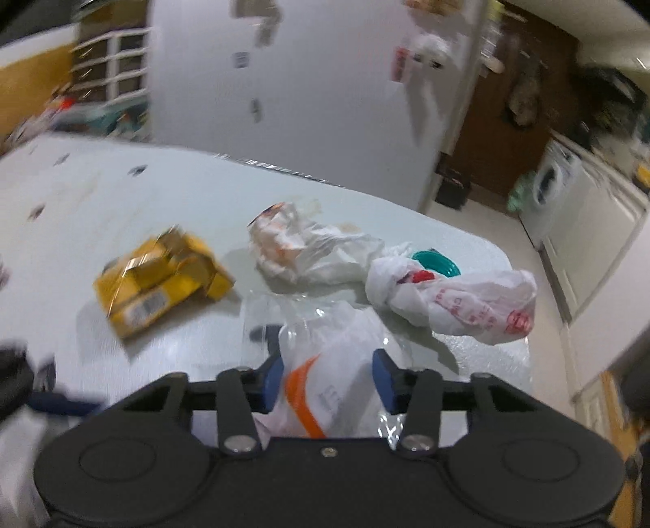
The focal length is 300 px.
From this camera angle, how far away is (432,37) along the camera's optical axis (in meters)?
0.531

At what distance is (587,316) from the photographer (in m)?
1.137

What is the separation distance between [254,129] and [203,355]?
921 mm

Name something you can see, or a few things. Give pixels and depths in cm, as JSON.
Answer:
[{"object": "teal lid", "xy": [439, 262], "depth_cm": 27.5}, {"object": "crumpled pale wrapper", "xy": [293, 247], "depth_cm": 22.2}, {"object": "crushed yellow carton", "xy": [159, 276], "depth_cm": 18.6}]

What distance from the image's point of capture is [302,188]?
0.366 metres

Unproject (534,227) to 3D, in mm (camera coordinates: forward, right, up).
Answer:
(2057, 1657, 451)

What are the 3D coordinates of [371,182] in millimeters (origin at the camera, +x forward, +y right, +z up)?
(894, 120, 307)

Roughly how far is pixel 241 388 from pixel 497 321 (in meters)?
0.160

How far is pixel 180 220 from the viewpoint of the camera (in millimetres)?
283

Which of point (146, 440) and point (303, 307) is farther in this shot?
point (303, 307)

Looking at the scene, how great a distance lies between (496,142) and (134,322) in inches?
118.12

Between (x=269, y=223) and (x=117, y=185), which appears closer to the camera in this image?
(x=269, y=223)

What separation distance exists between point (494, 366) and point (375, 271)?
0.406 feet

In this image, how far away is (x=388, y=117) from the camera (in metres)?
0.749

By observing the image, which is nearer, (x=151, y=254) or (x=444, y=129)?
(x=151, y=254)

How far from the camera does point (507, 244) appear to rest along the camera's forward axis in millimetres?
1953

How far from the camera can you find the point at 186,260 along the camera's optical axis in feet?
0.648

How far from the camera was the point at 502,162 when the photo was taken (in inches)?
93.89
